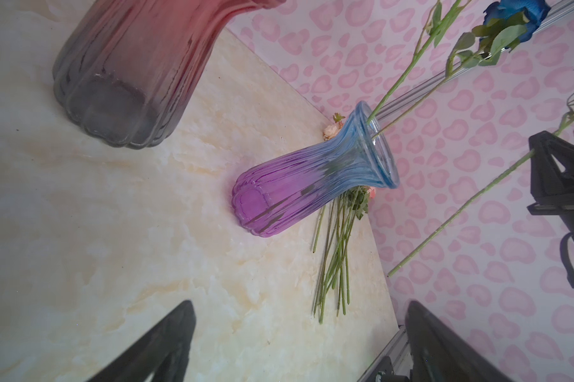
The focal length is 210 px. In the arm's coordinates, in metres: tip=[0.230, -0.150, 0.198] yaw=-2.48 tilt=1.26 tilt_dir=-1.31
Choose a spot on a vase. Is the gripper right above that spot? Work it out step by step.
Vase: pixel (290, 186)
Going straight down, the gripper lands at: (130, 334)
Offset right in the image ≈ 0.087 m
Offset up in the image ≈ 0.151 m
Image right, in the arm's axes = (cos(yaw), sin(yaw)) = (cos(-2.48), sin(-2.48)) = (-0.789, -0.614)
Image up, in the arm's axes = (-sin(yaw), cos(yaw)) = (0.614, -0.789)
Move = offset right · image right + offset up · image up = 0.087 · (-0.789, -0.614) + 0.151 · (0.614, -0.789) = (0.024, -0.173) m
Target = tip + move = (0.230, -0.150) + (0.024, -0.173) = (0.254, -0.323) m
Distance to move = √(0.024² + (-0.173)²) = 0.175 m
Lined up (within 0.02 m)? 0.175 ≥ 0.02, so no
